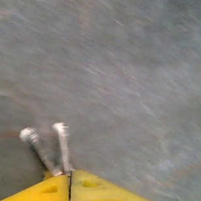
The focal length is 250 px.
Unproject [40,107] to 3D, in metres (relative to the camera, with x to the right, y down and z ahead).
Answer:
(-0.026, 0.003, 0.106)

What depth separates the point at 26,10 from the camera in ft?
0.351

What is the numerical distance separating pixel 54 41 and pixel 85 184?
2.45 inches

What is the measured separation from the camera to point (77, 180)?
0.271ft

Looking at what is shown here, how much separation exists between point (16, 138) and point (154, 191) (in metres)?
0.067

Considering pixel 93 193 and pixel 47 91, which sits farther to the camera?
pixel 47 91

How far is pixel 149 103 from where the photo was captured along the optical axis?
12.4 cm

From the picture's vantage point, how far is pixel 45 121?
0.106m

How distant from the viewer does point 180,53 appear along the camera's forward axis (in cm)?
13.2

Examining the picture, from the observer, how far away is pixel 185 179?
0.127 meters

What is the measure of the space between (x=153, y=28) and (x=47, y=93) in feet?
0.204

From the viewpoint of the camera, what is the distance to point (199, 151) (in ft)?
0.431

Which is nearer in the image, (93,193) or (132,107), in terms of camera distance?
(93,193)

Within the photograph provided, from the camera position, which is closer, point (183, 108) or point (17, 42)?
point (17, 42)

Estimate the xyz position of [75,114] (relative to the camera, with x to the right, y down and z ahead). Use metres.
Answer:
(-0.011, 0.006, 0.111)

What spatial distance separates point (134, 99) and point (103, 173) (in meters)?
0.036

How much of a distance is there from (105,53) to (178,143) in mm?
56

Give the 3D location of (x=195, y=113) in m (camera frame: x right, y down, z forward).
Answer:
(0.047, 0.006, 0.132)

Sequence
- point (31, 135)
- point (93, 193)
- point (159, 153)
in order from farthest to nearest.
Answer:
1. point (159, 153)
2. point (31, 135)
3. point (93, 193)

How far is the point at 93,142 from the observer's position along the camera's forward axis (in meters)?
0.113

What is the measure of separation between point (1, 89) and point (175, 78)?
83 millimetres

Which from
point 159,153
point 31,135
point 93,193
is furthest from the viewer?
point 159,153

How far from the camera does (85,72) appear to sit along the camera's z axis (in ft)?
0.374
